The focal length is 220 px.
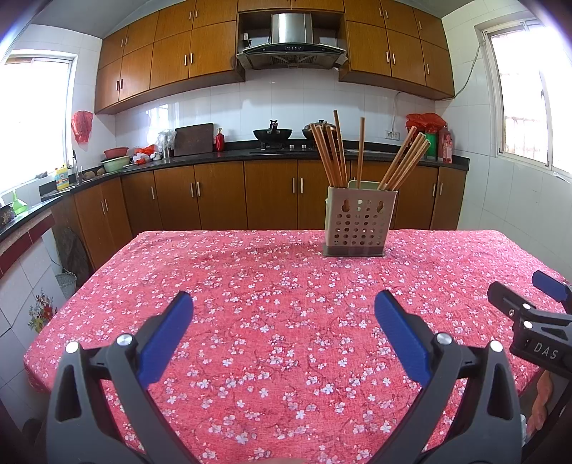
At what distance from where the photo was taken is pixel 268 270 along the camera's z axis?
0.390 metres

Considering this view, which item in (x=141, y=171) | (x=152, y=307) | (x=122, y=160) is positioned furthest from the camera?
(x=122, y=160)

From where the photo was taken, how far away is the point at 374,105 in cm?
175.9

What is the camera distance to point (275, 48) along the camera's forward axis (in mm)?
1217

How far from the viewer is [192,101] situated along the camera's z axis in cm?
176.9

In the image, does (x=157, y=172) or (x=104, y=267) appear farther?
(x=157, y=172)

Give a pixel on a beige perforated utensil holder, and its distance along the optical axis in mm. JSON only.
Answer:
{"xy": [359, 223], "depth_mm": 404}

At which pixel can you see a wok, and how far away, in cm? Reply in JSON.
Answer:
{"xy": [273, 133], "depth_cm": 152.9}

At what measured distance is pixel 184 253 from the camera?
43.4 cm

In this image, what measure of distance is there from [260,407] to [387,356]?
15.4cm

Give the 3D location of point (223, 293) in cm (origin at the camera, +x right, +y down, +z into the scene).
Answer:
(-9.5, 9.5, 32.6)

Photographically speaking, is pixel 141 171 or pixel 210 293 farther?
pixel 141 171

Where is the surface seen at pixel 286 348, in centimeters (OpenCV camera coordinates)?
(0.2, 13.7, 23.4)

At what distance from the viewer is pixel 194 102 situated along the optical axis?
1778mm

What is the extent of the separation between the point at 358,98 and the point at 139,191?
2.166 metres

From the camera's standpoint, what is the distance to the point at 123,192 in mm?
1547

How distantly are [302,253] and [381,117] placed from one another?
202.2 centimetres

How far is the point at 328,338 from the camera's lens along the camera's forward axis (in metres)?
0.246

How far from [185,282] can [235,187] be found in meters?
1.279

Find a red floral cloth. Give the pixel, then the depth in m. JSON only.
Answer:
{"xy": [271, 322], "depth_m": 0.275}
